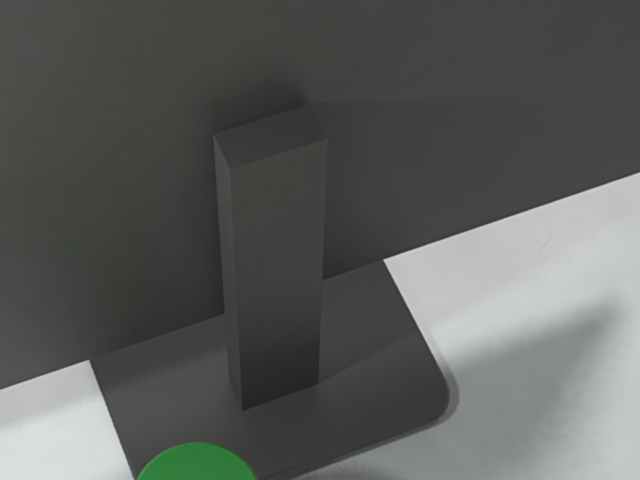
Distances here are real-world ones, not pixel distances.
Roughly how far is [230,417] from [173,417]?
38 millimetres

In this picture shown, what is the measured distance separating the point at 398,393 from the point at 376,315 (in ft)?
0.206

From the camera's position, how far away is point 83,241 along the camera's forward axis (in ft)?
2.701

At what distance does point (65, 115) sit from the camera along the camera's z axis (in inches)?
28.90

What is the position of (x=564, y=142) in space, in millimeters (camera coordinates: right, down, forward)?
(154, -61, 942)

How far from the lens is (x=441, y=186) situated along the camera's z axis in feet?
3.038

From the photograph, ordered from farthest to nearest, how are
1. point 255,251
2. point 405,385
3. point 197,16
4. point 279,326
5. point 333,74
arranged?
point 405,385
point 279,326
point 255,251
point 333,74
point 197,16

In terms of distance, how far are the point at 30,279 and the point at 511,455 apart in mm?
354

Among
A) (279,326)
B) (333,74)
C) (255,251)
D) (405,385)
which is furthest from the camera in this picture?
(405,385)

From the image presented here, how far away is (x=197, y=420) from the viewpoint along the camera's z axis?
0.996 m

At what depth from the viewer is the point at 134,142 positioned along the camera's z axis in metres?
0.772

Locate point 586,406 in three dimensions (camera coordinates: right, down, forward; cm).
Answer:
(18.1, 11.3, 101.9)

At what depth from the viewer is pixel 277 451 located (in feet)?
3.231

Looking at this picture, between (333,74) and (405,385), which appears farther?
(405,385)

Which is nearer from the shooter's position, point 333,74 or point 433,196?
point 333,74

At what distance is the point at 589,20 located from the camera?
0.847 metres

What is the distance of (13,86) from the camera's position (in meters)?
0.703

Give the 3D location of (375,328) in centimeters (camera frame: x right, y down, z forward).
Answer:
(3.9, 6.1, 103.9)

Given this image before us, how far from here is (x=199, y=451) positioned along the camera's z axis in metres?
0.867

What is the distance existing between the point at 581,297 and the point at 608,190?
3.91 inches

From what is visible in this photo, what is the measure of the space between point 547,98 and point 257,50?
0.219m

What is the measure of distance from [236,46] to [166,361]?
33.6 centimetres

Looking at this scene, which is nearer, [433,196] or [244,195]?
[244,195]
